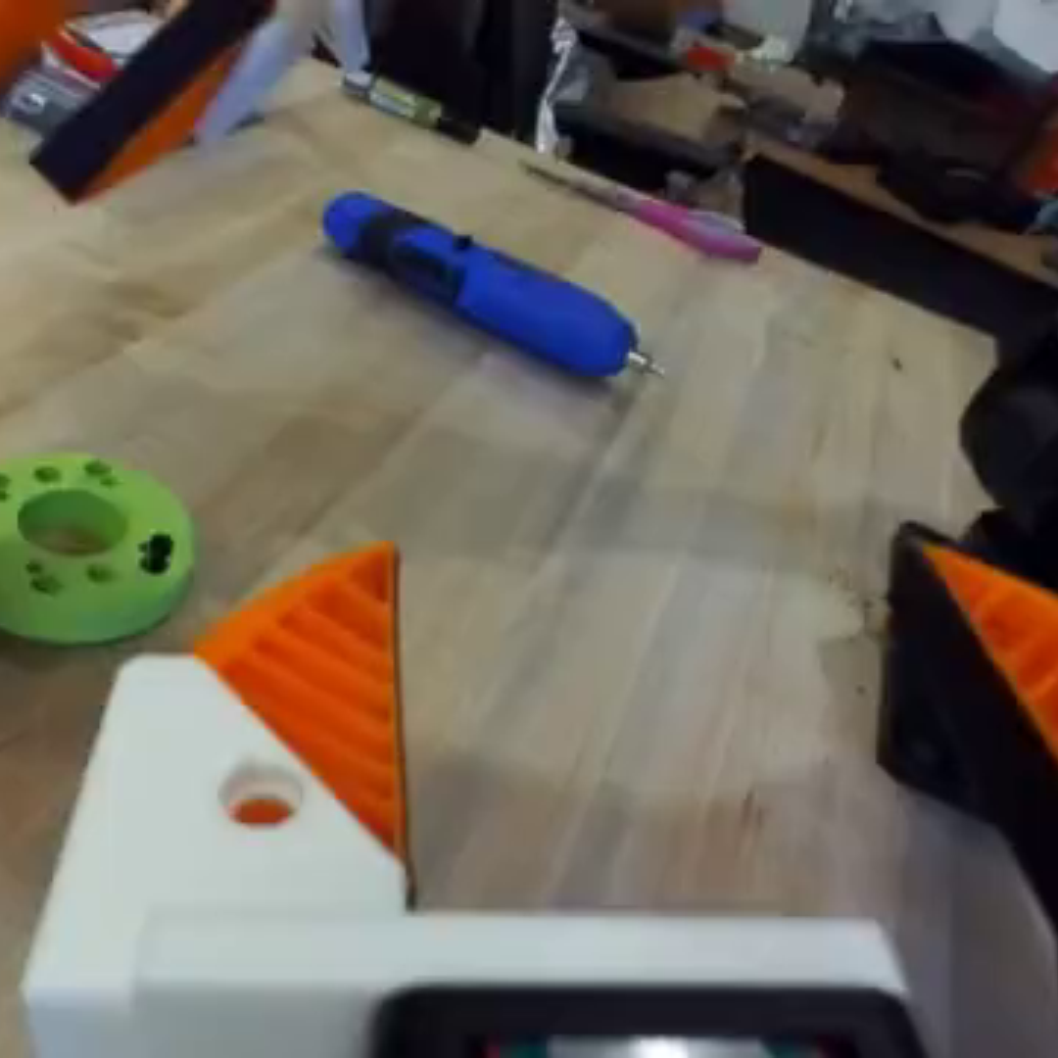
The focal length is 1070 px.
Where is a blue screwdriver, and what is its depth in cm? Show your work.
Location: (553, 318)
Opposite edges: (325, 218), (655, 365)
Size in the image = sqrt((655 - 325)^2 + (365 - 218)^2) = 361 px
Actual size ≈ 22.2 cm
Distance = focal length * actual size / size in the image = 1070 * 22.2 / 361 = 65.8 cm
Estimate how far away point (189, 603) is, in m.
0.40
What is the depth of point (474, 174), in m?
0.86
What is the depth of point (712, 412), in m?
0.64
